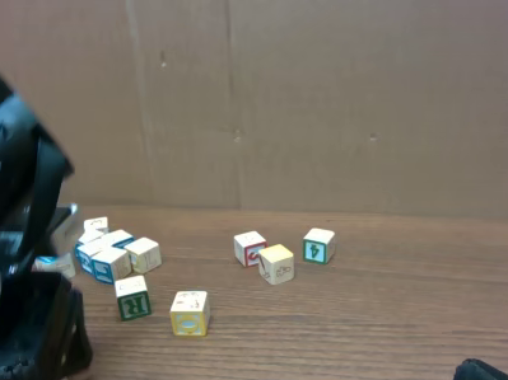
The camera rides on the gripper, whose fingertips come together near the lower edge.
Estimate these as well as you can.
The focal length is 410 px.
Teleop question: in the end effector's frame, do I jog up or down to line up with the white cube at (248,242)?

Down.

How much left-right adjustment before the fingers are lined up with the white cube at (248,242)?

9 mm to the left.

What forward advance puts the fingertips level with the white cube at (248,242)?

360 mm.

